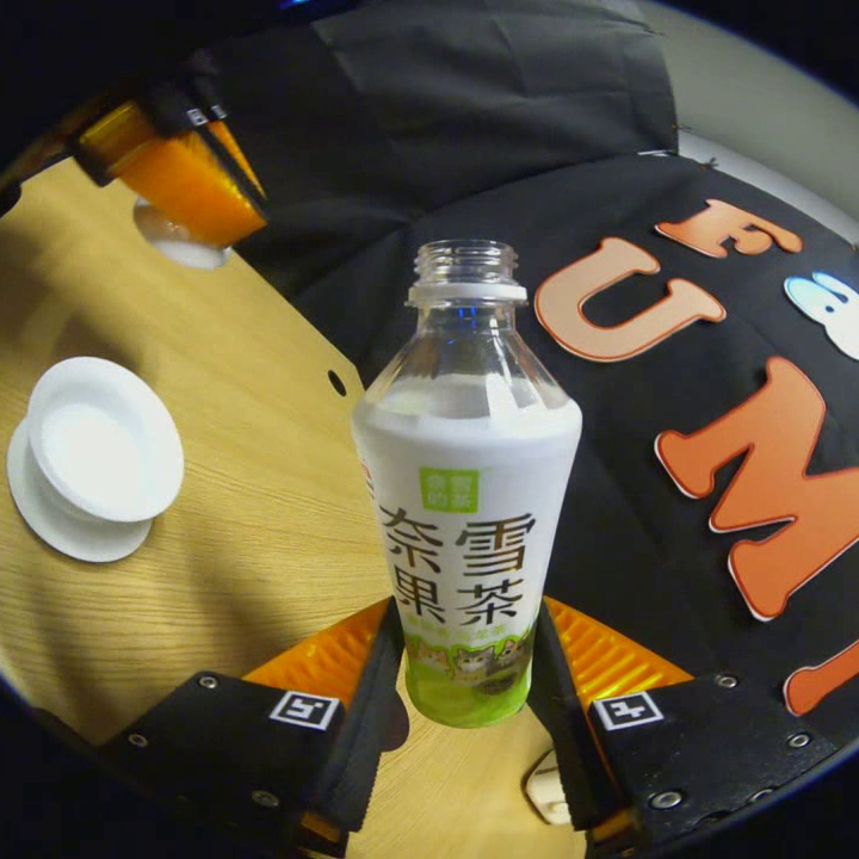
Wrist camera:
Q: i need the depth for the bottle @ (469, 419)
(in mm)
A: 76
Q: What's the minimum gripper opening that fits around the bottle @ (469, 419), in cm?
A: 4.9
